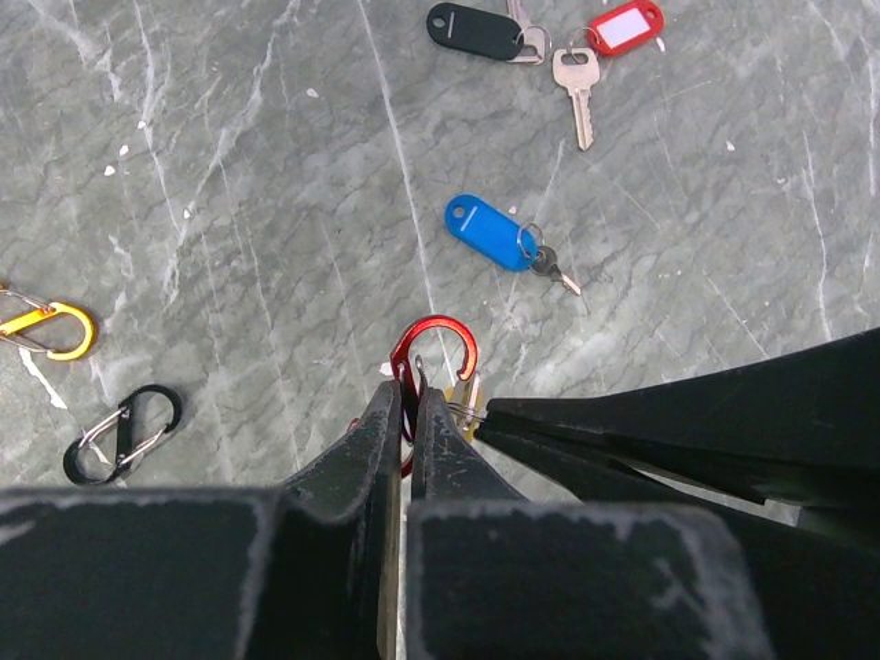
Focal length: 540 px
- A scan reads the image's pixels row by row starting from the top. Which does it reach first, the glossy red clip or the red tag located at (626,25)? Answer in JSON.
- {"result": "the red tag"}
- Is this statement true or false: the red tag located at (626,25) is not to the right of the blue-tagged key located at (488,231)? Answer in JSON.
- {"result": "false"}
- Using the usual image convention with the origin at the top-left corner, which has a greater row index: the blue-tagged key located at (488,231) or the glossy red clip? Answer in JSON.
- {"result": "the glossy red clip"}
- Were this image turned on its side clockwise, would the red tag located at (626,25) be shown below or above the glossy red clip? Answer in JSON.
- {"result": "below"}
- If you crop this photo from the top edge downward, is the blue-tagged key located at (488,231) the last of the two to be cut away, compared with the red tag located at (626,25)? Answer in JSON.
- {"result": "yes"}
